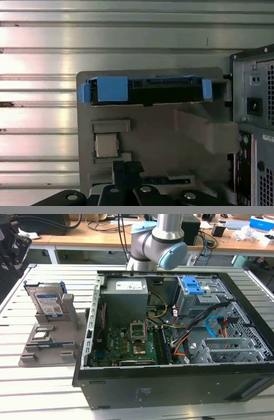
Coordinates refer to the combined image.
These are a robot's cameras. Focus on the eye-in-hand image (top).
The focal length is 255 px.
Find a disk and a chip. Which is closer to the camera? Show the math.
Disk: pixel (148, 90), depth ≈ 22.3 cm
Chip: pixel (107, 145), depth ≈ 35.7 cm
Compare the depths: 22.3 < 35.7
Closer to the camera: disk
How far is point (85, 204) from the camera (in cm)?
10.8
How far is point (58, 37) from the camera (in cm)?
38.0
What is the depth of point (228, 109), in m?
0.380
